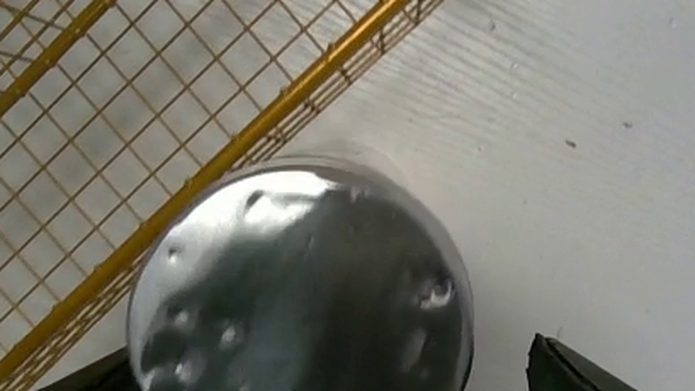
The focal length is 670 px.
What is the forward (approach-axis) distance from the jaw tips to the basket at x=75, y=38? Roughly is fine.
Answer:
13 centimetres.
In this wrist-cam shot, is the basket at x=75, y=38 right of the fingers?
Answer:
No.
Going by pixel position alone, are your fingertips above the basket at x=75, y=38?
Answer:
No.
